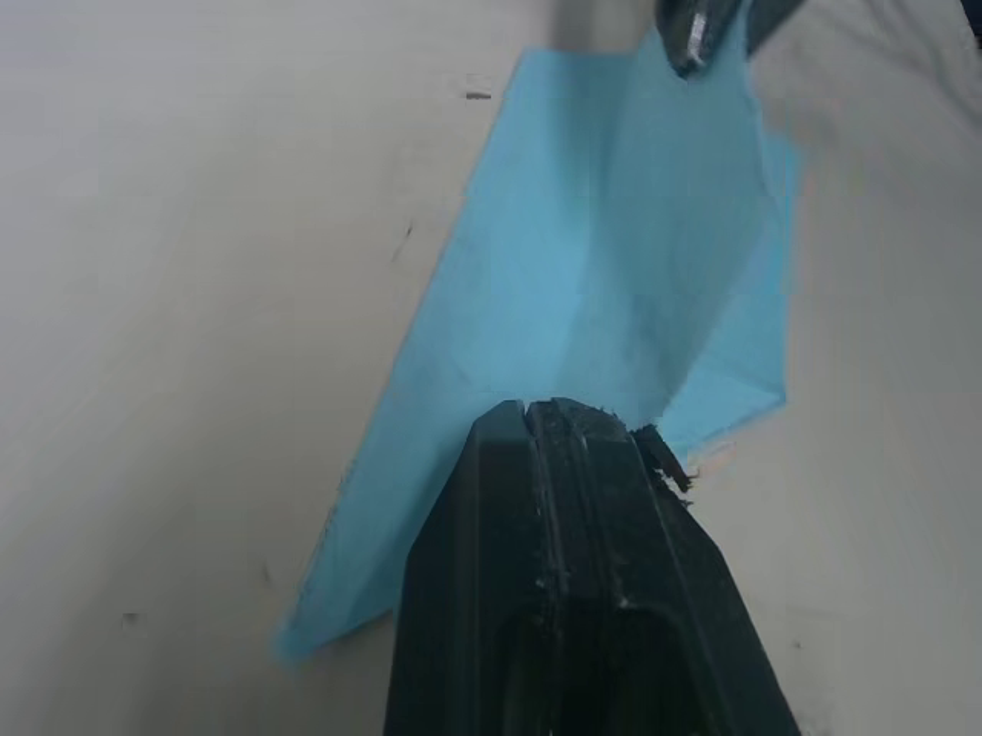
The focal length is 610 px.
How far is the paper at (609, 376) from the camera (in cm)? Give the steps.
Real size ~ 6.0 cm
Endpoints: (423, 299), (729, 427)
Size in pixels = sqrt((729 - 423)**2 + (427 - 299)**2) = 332 px
Distance = focal length * real size / size in pixels = 610 * 6.0 / 332 = 11.0 cm
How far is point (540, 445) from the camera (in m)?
0.071
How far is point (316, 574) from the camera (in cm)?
8.7
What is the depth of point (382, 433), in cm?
9.7
